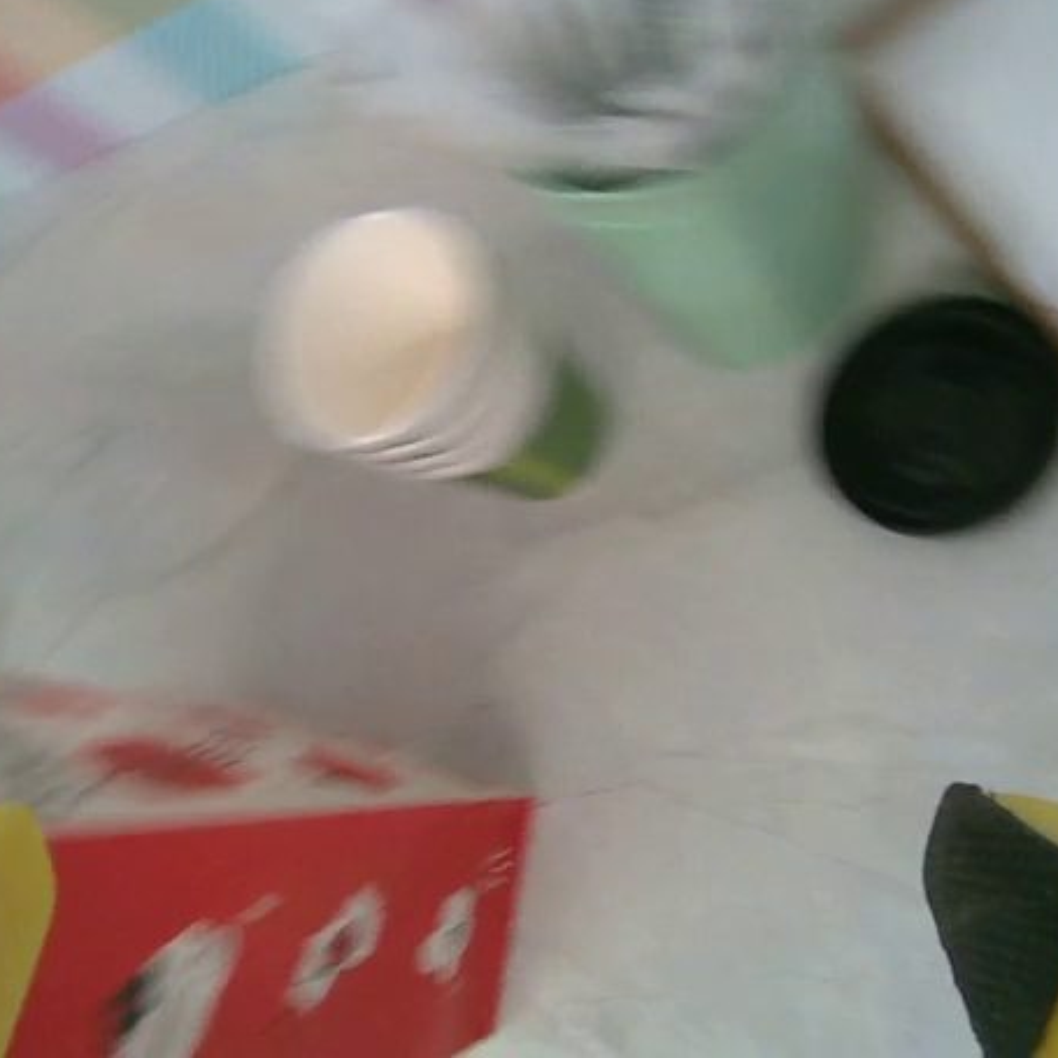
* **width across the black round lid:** 3.4 inches.
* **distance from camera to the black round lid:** 13.4 inches.
